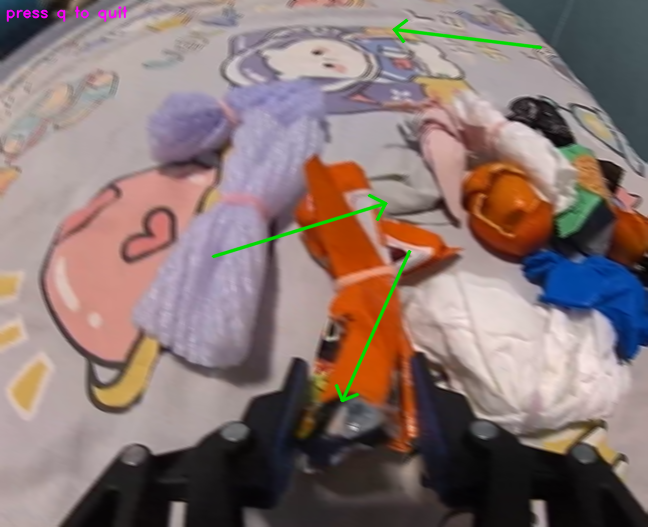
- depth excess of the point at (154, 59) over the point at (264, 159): 17 cm
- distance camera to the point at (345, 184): 14 cm
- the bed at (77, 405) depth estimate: 12 cm
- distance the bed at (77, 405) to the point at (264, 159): 15 cm
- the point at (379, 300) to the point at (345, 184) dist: 5 cm
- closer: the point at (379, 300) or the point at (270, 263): the point at (379, 300)
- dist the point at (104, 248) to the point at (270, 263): 10 cm
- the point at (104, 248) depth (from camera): 17 cm
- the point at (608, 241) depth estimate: 17 cm
